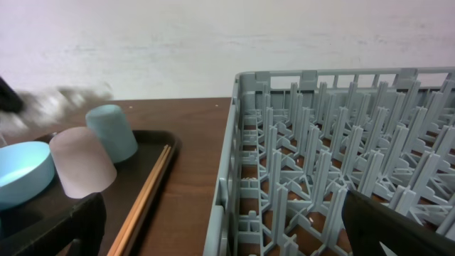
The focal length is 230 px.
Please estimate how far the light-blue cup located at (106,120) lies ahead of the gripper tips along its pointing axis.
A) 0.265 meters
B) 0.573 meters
A) 0.265 meters
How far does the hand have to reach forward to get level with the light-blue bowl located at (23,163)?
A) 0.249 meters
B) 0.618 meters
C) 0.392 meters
A) 0.249 meters
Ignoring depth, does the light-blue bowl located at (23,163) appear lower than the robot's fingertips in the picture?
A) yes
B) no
B) no
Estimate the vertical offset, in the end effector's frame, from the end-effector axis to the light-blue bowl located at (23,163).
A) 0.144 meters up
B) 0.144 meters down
B) 0.144 meters down
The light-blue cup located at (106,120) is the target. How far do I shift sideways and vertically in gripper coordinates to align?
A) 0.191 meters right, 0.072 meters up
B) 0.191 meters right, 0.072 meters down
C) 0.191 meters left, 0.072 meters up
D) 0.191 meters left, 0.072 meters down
D) 0.191 meters left, 0.072 meters down
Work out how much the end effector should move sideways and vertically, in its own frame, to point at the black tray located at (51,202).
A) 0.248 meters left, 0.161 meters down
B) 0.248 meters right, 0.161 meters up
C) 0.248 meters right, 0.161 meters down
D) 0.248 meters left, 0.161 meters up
A) 0.248 meters left, 0.161 meters down
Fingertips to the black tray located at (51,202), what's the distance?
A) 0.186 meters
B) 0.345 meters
B) 0.345 meters
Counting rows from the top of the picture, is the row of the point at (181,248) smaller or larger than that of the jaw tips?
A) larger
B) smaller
A) larger
